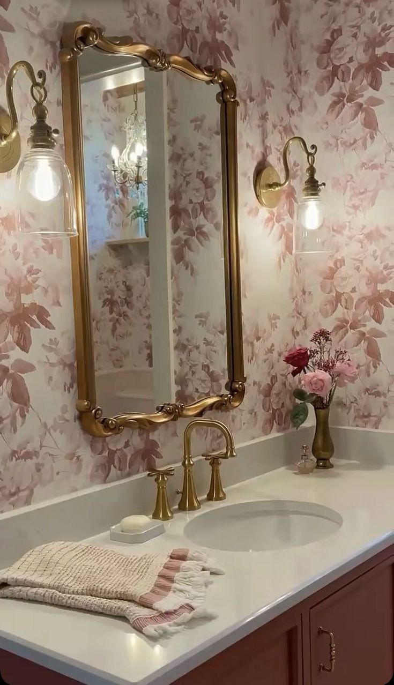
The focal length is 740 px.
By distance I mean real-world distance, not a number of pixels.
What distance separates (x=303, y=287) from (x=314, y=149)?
1.45 feet

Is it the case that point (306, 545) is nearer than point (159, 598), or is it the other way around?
point (159, 598)

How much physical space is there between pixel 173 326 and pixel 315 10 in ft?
3.94

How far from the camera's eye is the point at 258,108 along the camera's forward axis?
2225mm

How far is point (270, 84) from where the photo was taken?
7.48 ft

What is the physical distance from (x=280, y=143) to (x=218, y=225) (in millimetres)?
441

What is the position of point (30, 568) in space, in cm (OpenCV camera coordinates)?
(-30, 41, 135)

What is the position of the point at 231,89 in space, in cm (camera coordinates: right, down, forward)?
(10, -70, 206)

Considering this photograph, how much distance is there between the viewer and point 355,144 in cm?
231

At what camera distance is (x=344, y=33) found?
232 centimetres

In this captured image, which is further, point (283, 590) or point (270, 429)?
point (270, 429)

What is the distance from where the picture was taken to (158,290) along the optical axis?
1.86 metres

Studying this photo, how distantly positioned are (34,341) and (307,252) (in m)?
1.00

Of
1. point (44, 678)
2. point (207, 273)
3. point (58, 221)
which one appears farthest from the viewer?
point (207, 273)

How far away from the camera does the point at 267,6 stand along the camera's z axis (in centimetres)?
227

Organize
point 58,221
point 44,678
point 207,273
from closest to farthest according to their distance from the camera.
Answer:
point 44,678
point 58,221
point 207,273

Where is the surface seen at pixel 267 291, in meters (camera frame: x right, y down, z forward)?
(0.22, -0.16, 2.28)

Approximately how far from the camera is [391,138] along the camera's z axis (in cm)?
223

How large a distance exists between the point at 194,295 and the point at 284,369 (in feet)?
1.65

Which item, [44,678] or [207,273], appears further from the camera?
[207,273]

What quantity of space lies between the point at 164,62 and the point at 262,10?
0.59 meters

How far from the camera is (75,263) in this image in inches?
64.0

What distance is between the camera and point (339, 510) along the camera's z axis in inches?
70.3
